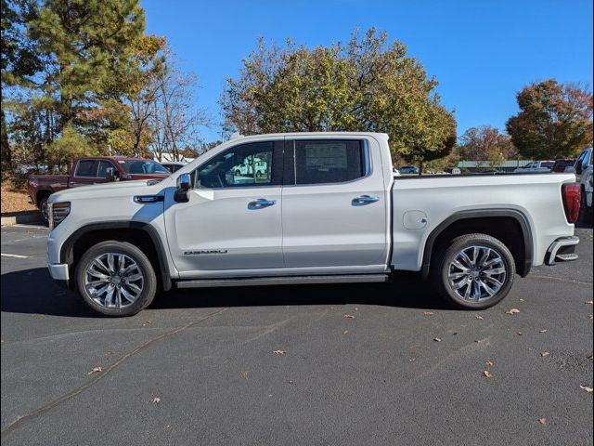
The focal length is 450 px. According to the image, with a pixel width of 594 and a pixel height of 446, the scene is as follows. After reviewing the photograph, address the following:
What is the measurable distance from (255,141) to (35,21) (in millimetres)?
14926

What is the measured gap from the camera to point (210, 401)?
311cm

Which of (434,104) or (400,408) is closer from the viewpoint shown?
(400,408)

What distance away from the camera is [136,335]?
430 centimetres

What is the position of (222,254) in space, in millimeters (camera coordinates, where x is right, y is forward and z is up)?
(-784, 4699, -326)

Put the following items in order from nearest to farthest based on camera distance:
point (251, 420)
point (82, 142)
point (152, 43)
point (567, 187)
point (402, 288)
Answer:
point (251, 420) < point (567, 187) < point (402, 288) < point (82, 142) < point (152, 43)

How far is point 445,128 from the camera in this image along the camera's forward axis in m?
32.7

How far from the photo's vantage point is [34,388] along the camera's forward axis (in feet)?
10.8

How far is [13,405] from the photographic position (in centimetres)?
304

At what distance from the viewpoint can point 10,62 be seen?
1741cm

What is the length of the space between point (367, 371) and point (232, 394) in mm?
1053

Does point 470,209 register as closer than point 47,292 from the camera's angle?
Yes

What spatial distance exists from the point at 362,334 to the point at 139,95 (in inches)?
889

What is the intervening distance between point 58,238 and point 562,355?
4.89 m

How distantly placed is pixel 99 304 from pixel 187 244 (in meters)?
1.14

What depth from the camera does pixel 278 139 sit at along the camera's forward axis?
492cm

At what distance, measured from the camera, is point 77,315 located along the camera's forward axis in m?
4.91

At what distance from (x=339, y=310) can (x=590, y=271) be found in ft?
13.4

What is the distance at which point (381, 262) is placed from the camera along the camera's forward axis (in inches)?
190

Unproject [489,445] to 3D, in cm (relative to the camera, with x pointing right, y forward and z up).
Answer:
(112, 262, -130)

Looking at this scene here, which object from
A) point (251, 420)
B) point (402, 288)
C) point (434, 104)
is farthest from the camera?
point (434, 104)

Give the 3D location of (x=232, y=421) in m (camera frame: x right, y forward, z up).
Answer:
(-0.41, 2.88, -1.27)

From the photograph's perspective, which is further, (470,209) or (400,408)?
(470,209)
